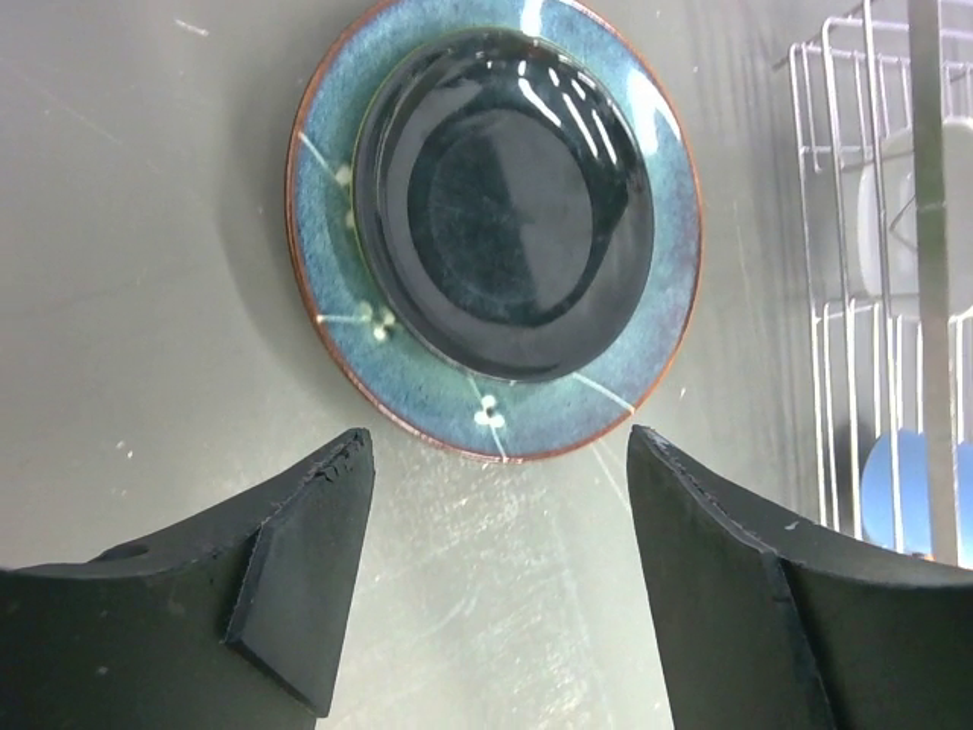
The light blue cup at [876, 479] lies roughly 0.38 meters from the fingertips.
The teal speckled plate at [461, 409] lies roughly 0.11 meters from the fingertips.
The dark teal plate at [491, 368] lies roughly 0.10 meters from the fingertips.
